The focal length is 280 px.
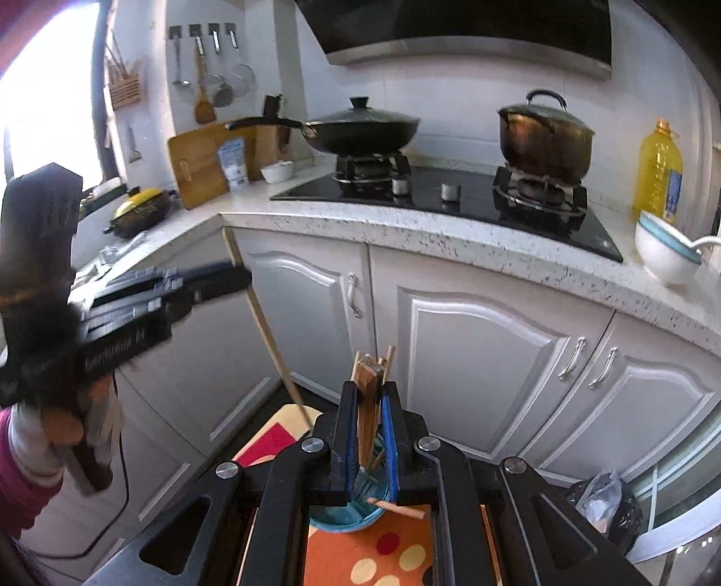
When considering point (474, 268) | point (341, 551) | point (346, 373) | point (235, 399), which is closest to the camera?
point (341, 551)

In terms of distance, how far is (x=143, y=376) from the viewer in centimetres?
55.8

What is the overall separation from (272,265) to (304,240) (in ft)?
0.544

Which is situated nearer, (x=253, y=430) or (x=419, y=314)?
(x=419, y=314)

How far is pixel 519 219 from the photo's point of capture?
406mm

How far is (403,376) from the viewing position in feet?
2.223

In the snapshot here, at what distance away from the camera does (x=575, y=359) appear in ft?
1.218

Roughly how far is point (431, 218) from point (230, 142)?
817 millimetres

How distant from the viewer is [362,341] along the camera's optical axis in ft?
2.188

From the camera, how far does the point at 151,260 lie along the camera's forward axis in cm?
50.0

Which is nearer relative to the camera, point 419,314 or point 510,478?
point 510,478

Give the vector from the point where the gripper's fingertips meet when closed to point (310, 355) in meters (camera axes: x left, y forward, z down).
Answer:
(0.168, 0.736, 0.076)

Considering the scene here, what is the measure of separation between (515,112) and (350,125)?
352 mm

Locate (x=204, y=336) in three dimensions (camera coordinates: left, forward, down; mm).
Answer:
(469, 725, 48)

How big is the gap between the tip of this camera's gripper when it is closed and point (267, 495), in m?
0.077

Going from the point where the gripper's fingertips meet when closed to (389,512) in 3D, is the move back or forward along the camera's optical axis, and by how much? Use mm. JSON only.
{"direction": "forward", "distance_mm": 192}

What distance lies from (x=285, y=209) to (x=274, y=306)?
34.1cm

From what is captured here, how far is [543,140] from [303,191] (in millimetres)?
563

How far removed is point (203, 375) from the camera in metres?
0.751

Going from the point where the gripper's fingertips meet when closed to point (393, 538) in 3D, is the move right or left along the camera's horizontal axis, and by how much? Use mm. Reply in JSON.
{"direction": "right", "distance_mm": 40}

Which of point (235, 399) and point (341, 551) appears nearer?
point (341, 551)

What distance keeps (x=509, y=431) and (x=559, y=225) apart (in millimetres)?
497

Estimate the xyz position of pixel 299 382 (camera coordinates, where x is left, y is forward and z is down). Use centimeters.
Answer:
(24.6, 103.7, 23.8)

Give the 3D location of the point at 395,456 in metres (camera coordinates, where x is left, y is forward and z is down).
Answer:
(-0.010, 0.077, 0.041)

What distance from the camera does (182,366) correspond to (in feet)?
2.207

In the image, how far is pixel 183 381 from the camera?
0.686 meters

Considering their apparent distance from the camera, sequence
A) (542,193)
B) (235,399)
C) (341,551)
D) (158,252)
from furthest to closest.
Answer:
(235,399) → (158,252) → (542,193) → (341,551)
